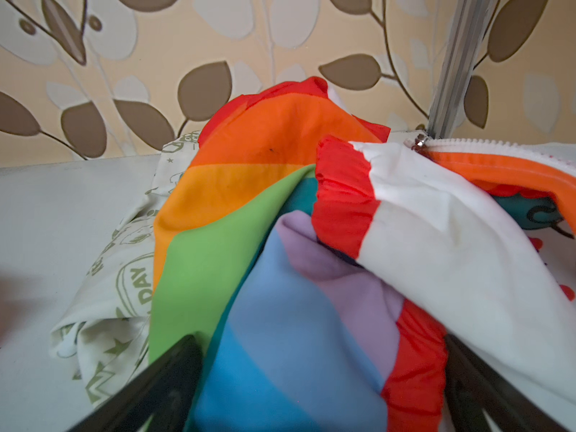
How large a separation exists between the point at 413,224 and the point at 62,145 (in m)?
0.600

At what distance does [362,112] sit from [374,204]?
396mm

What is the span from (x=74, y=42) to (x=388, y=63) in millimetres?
474

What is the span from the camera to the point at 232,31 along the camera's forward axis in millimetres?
370

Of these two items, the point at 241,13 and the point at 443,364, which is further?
the point at 241,13

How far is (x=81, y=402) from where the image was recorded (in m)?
0.187

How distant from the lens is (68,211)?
35.5 centimetres

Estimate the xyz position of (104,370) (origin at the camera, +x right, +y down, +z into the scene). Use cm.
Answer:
(-9.7, 7.8, 14.6)

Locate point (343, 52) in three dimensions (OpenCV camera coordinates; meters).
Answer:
(0.092, -0.250, 0.380)

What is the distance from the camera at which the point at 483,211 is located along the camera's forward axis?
0.308 feet

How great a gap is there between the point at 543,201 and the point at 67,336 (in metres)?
0.270

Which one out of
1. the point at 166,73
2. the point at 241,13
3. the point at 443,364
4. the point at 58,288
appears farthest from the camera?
the point at 166,73

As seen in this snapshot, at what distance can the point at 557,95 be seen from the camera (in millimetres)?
236

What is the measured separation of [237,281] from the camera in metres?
0.104

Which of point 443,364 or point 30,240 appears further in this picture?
point 30,240

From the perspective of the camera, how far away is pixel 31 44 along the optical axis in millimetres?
389

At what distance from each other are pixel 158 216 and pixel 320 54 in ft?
1.225

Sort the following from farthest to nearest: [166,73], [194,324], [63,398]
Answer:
1. [166,73]
2. [63,398]
3. [194,324]

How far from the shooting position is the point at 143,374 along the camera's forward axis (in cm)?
7.9

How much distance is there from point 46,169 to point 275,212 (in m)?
0.512

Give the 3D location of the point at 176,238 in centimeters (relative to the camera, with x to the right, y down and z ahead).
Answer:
(-5.0, 0.9, 11.9)

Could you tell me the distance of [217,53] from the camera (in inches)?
15.27

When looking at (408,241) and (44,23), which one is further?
(44,23)
